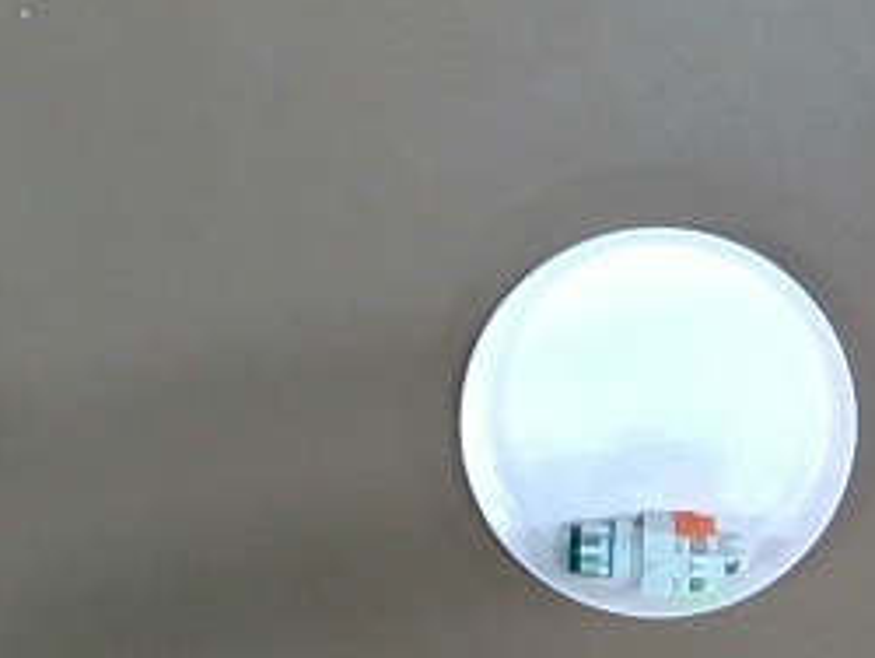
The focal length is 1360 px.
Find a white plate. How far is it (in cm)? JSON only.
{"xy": [656, 372], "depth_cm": 64.5}
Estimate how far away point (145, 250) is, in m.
0.649
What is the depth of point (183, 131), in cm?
64.3
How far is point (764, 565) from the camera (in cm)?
63.9
